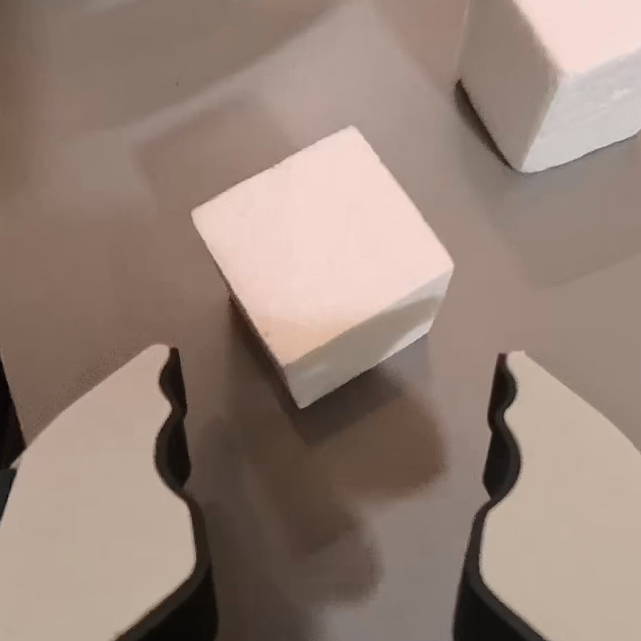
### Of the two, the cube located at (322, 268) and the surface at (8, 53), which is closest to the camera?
The cube located at (322, 268)

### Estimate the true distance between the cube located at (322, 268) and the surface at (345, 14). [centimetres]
Approx. 13.8 centimeters

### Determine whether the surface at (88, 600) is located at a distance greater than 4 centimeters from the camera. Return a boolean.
True

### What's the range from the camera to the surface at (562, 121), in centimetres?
Approx. 17.8 centimeters

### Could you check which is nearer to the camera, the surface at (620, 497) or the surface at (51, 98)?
The surface at (620, 497)

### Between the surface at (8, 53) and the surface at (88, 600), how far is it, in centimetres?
Approx. 22.7 centimeters

